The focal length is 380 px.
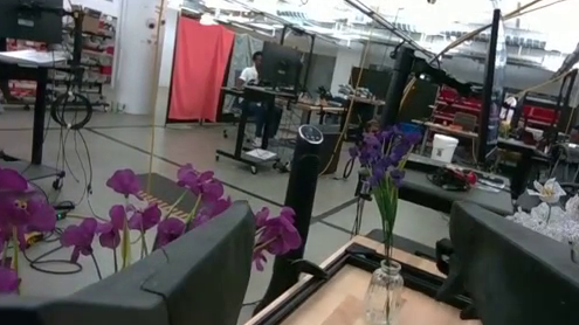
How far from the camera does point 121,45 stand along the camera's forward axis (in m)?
5.402

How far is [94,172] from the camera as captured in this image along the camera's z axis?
11.355ft

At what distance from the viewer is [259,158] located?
4.381 metres

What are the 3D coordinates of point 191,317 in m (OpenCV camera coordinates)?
(-0.017, 0.027, 0.068)

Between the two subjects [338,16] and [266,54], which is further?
[338,16]

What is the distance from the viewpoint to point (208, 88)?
571.2 centimetres

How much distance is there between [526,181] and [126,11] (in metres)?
5.370

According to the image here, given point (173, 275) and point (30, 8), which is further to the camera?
point (30, 8)

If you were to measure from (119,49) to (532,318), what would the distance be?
19.923 ft

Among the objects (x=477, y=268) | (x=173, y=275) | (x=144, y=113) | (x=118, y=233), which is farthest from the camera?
(x=144, y=113)

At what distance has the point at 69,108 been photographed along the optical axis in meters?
2.924

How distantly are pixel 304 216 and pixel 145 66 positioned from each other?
4625 millimetres

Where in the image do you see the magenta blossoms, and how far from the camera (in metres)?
(118, 218), 0.326 metres

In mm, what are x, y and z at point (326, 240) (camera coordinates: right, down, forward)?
(297, 603, 2961)

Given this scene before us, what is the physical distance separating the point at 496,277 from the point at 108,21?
6.113 metres

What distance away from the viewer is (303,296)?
0.683 m

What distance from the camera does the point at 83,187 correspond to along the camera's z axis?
306.9cm

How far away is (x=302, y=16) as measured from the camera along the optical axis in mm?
5275
